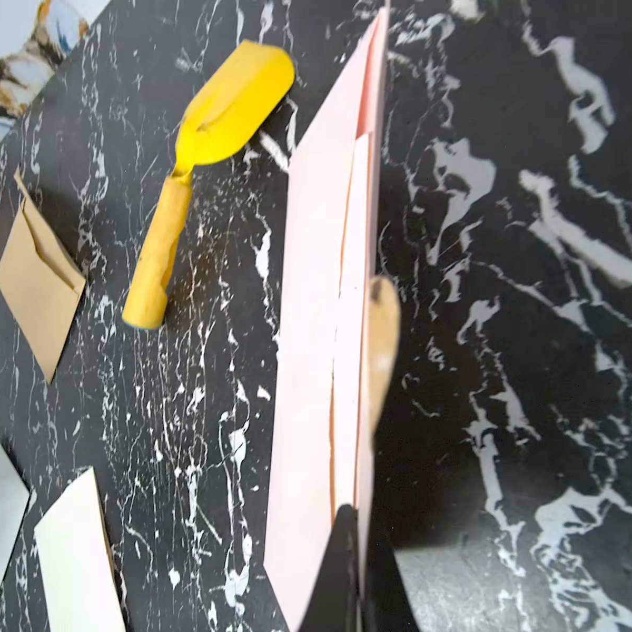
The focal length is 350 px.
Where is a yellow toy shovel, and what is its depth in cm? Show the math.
Location: (248, 84)
Endpoints: (124, 307), (266, 46)
Span in the image = √((266 − 124)² + (307 − 46)²) = 297 px
Real span ≈ 18.7 cm
Distance from the camera = focal length × real span ÷ span in the image = 350 × 18.7 ÷ 297 = 22.0 cm
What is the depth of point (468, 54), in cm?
16.9
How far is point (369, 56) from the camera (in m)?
0.105
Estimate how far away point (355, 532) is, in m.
0.080
